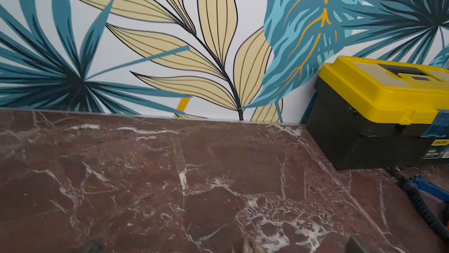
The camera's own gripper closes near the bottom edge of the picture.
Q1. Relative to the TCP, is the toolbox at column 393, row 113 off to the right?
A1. Yes.

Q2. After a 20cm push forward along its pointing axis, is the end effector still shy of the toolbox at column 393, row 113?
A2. Yes.

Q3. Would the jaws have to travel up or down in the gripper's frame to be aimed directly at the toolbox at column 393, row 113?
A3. Down.

